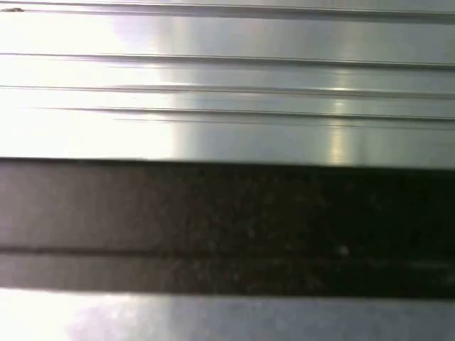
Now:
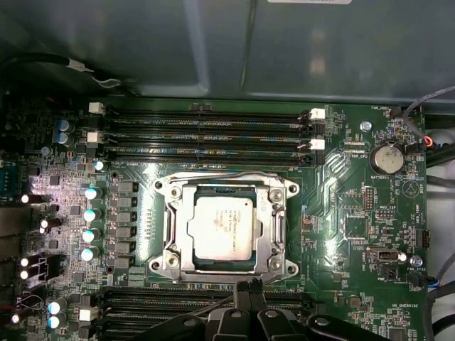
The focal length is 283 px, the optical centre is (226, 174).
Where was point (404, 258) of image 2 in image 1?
out of view
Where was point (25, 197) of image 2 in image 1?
out of view
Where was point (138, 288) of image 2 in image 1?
out of view
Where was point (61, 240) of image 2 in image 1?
out of view
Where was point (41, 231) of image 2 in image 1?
out of view
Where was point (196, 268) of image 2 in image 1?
out of view
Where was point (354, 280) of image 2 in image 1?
out of view
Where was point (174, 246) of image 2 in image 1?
out of view
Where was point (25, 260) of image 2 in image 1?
out of view
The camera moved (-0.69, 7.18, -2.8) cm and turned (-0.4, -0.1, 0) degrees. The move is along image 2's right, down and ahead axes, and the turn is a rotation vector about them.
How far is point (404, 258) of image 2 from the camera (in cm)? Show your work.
Match in image 1: out of view, so can't triangulate
Depth ≈ 18.3 cm
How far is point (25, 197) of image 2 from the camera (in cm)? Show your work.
Match in image 1: out of view, so can't triangulate
Depth ≈ 18.6 cm
